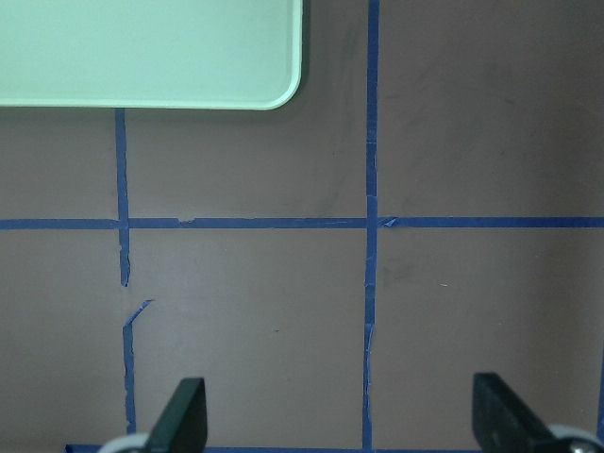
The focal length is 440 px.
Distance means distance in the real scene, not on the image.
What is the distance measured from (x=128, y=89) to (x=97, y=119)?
4.3 cm

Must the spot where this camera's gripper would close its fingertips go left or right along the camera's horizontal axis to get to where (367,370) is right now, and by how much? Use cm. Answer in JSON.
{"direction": "right", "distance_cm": 5.3}

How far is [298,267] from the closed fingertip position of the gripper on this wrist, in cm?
27.2

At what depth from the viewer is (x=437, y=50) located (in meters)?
0.406

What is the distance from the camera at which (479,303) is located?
432mm

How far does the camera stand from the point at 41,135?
16.65 inches

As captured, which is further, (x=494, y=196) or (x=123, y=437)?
(x=123, y=437)

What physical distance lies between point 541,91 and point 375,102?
0.155m

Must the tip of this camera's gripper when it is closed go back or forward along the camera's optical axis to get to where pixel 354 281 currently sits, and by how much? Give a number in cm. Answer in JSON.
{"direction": "forward", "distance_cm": 27.1}

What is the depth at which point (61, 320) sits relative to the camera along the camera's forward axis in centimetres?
44.3

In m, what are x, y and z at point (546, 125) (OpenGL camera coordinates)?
(0.229, 0.097, -0.411)

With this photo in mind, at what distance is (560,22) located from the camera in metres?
0.400

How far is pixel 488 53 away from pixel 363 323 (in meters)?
0.282

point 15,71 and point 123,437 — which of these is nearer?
point 15,71

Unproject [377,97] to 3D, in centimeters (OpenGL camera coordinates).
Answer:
(7.0, 12.3, -41.2)

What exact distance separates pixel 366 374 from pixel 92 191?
327 mm

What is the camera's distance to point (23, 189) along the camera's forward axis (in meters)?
0.429

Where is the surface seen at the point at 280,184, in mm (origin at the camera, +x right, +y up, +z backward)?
(-22, 42, -423)

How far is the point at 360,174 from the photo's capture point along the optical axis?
0.420 m

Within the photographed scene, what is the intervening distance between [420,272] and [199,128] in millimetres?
255

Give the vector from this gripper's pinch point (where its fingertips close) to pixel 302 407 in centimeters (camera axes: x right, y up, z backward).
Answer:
(-1.3, -12.5, -28.7)

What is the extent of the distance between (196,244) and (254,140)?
0.383 ft

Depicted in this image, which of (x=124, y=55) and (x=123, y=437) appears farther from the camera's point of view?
(x=123, y=437)

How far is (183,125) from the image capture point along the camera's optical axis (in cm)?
41.9

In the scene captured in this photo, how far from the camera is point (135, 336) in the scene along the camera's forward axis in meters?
0.443
